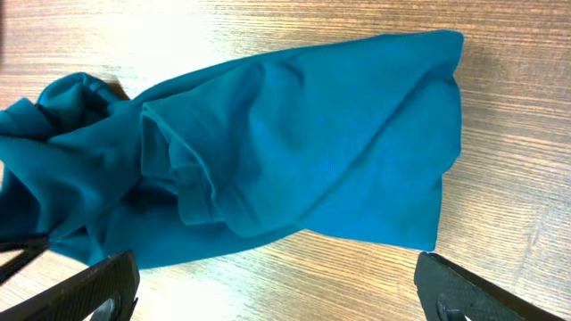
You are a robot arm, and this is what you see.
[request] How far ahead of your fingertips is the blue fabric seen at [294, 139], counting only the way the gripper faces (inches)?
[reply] 4.6 inches
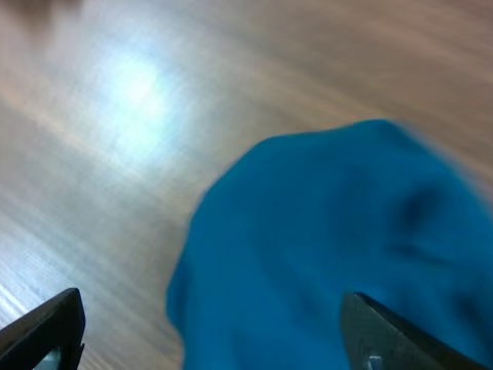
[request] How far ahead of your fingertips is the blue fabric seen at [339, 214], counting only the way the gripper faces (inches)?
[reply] 5.5 inches
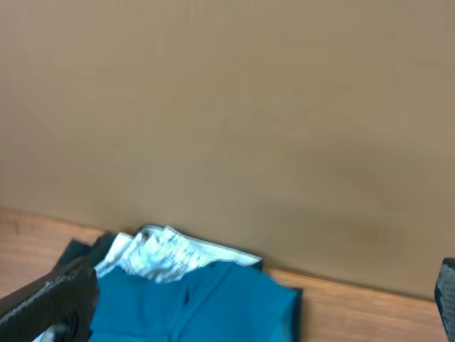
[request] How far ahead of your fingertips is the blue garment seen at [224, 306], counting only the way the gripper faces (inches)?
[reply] 6.6 inches
